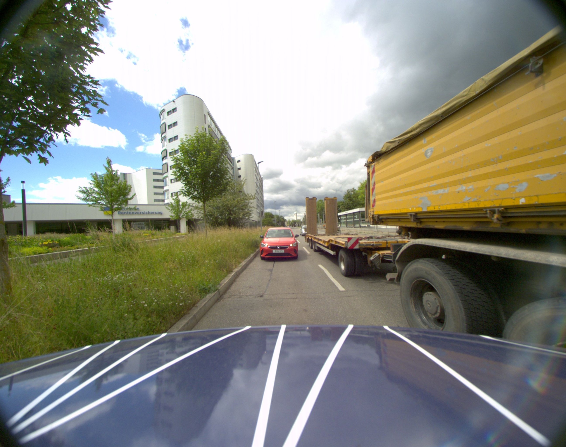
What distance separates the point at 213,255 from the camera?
7193mm

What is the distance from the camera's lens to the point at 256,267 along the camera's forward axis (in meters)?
8.04

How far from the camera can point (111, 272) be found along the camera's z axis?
5.24m

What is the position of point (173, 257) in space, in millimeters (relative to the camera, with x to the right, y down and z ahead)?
(-3281, 933, 5876)

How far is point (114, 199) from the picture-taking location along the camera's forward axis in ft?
49.4

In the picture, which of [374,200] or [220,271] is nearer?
[374,200]

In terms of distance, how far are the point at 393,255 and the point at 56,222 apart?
52.3 meters

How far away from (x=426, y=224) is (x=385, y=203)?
87cm

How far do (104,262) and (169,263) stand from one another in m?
1.67

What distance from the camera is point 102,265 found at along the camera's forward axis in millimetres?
5254

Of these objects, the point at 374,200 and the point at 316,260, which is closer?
the point at 374,200

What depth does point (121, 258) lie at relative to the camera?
567cm

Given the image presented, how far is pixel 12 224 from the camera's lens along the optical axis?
32895 mm

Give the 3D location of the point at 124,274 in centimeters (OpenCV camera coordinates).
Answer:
(-414, 128, 516)

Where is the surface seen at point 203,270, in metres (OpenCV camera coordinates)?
(-2.13, 1.20, 5.27)

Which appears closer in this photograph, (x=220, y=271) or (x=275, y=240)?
(x=220, y=271)

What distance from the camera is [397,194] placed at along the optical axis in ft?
8.68

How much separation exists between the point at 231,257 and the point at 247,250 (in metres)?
2.41

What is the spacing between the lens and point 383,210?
10.0 feet

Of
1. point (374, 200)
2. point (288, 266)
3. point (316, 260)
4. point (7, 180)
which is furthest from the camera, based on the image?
point (7, 180)

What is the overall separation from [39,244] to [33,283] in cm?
1236

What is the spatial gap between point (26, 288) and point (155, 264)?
2.30 m

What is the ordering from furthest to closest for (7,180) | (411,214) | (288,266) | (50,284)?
(7,180), (288,266), (50,284), (411,214)
